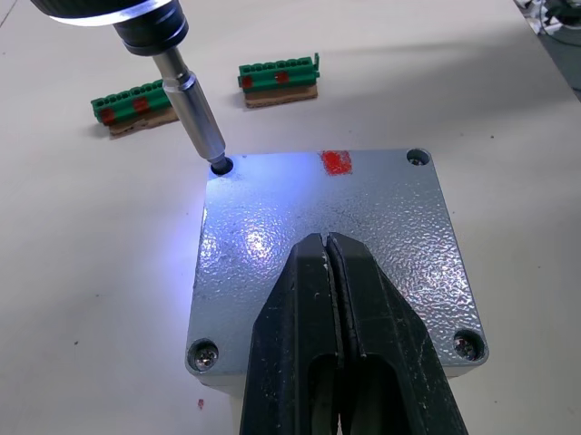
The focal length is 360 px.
The vector from the grey lid at (x=363, y=227) to the point at (x=365, y=330) has a length of 0.053 m.
The point at (x=211, y=246) appears at a camera distance of 0.109 m.
The 3D distance between the point at (x=405, y=182) and the point at (x=227, y=94) comes to 0.137 m.
